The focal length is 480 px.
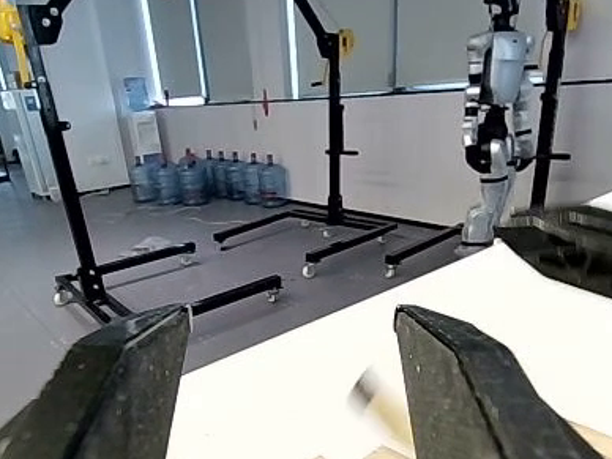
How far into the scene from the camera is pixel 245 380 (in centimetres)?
47.6

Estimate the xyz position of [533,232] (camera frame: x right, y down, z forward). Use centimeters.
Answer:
(9.9, 0.2, 20.8)

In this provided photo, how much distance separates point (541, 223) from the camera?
20.6cm

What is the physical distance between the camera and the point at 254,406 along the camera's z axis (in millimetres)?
437

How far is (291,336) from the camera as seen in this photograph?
0.561 m

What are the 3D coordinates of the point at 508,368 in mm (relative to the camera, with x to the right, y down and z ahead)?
(30, 21, 69)

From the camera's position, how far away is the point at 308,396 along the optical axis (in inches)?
17.58

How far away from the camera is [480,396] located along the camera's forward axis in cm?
6.4

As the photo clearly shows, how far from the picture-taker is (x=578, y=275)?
0.658 ft

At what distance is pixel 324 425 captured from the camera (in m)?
0.404

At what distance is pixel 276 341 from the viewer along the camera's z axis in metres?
0.550

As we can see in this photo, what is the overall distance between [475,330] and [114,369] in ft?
0.189

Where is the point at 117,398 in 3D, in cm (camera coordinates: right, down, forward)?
(-2.7, 2.4, 6.5)
